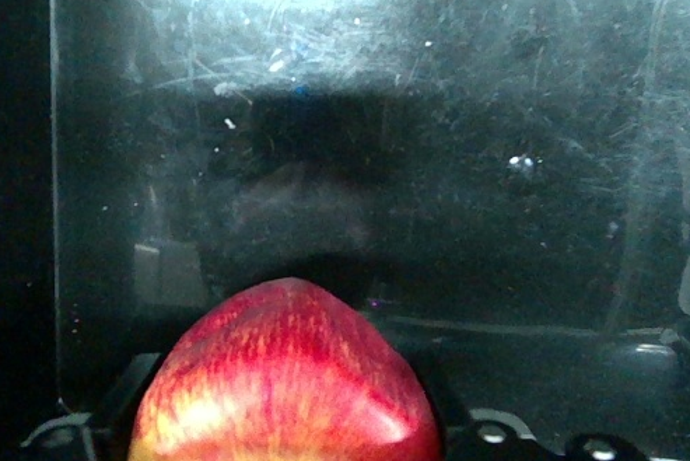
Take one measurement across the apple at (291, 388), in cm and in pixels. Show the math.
Real size: about 6.3 cm
Endpoints: (149, 388), (421, 388)
Size in the image = 421 - 149 = 272 px
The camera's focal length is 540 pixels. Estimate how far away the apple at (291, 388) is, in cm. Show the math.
Distance from the camera = focal length * real size / size in the image = 540 * 6.3 / 272 = 12.5 cm
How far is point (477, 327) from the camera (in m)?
0.190
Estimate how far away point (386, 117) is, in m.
0.171
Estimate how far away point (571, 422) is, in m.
0.200
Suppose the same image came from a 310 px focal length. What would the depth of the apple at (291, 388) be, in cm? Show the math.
Distance from the camera = focal length * real size / size in the image = 310 * 6.3 / 272 = 7.2 cm
